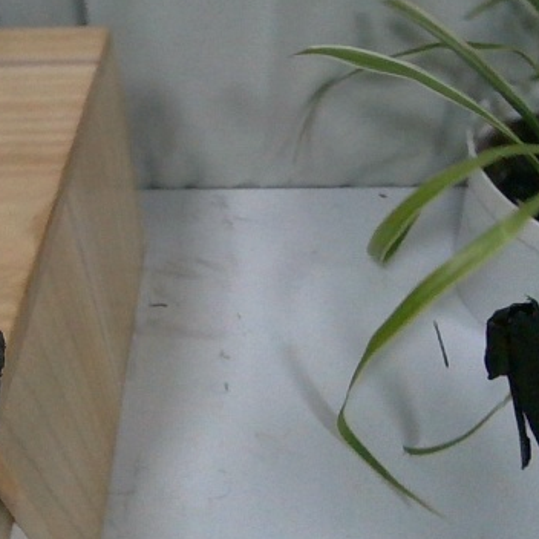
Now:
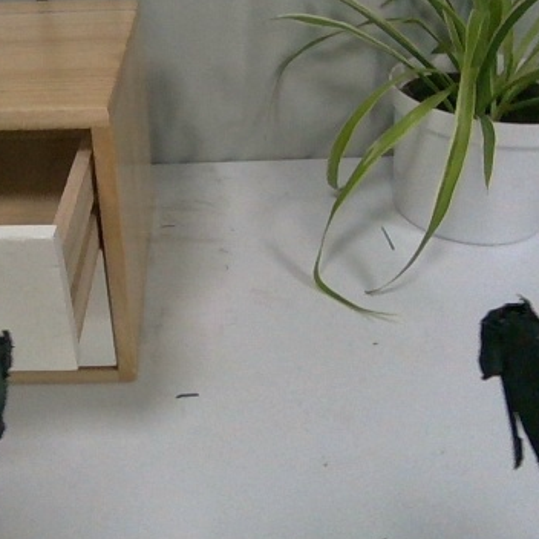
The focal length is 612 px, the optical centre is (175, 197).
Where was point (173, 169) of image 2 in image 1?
[173, 199]
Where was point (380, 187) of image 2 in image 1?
[437, 245]
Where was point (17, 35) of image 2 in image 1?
out of view
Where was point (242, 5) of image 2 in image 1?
[264, 14]
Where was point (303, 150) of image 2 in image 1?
[342, 179]
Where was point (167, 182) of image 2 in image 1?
[165, 225]
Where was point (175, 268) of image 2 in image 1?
[160, 385]
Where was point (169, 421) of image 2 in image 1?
out of view
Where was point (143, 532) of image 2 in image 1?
out of view
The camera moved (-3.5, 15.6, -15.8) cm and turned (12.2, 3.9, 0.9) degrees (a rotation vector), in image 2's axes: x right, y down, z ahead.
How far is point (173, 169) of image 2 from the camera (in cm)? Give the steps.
In image 1: (173, 199)
Lens distortion: small
Without the rotation = (173, 199) rotated by (-12.2, -3.9, -0.9) degrees = (132, 332)
Shift in y = 332 - 169 = 163 px
Pixels from centre = 332 - 197 = 135 px
Depth = (focal length * move down - pixels from centre * move ahead) / shift = (612 * 15.6 - 135 * (-15.8)) / 163 = (9547.2 - (-2133)) / 163 = 11680.2 / 163 = 71.7 cm
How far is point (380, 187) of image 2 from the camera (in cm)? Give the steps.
In image 1: (437, 245)
Lens distortion: small
Without the rotation = (437, 245) rotated by (-12.2, -3.9, -0.9) degrees = (400, 373)
Shift in y = 373 - 187 = 186 px
Pixels from centre = 373 - 197 = 176 px
Depth = (focal length * move down - pixels from centre * move ahead) / shift = (612 * 15.6 - 176 * (-15.8)) / 186 = (9547.2 - (-2780.8)) / 186 = 12328 / 186 = 66.3 cm
